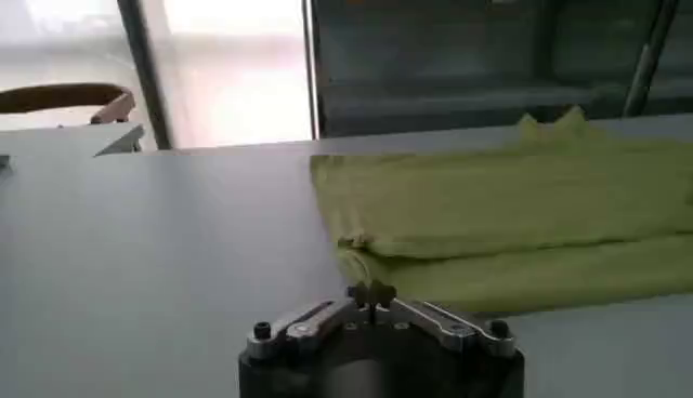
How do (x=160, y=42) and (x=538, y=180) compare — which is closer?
(x=538, y=180)

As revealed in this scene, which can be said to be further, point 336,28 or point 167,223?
point 336,28

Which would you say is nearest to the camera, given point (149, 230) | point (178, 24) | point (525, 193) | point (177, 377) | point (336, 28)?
point (177, 377)

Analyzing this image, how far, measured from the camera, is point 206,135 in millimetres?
1648

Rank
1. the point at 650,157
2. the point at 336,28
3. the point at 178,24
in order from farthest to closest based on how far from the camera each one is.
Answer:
the point at 178,24 → the point at 336,28 → the point at 650,157

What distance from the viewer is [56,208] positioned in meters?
0.37

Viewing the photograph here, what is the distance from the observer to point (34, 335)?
0.22m

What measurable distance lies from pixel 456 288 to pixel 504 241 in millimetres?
78

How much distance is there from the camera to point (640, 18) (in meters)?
1.40

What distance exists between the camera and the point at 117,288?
0.25 meters

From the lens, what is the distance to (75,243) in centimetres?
31.0

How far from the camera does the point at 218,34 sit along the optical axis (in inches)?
57.69

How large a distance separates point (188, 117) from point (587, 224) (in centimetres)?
164.3

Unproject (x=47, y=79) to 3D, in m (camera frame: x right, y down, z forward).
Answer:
(-1.278, -0.528, 1.508)

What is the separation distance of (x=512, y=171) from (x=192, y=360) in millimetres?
377

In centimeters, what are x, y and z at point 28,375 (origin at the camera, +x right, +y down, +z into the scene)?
(-17.2, 9.3, 19.2)

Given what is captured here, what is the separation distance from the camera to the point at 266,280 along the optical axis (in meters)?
0.26

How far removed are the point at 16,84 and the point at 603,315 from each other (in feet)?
6.89

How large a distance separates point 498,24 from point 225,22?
1.08 metres

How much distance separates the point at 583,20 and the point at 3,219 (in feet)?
5.78

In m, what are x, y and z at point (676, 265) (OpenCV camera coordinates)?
(0.236, 0.044, 0.255)

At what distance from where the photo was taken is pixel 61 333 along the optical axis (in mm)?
217

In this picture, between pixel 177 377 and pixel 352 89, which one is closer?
pixel 177 377
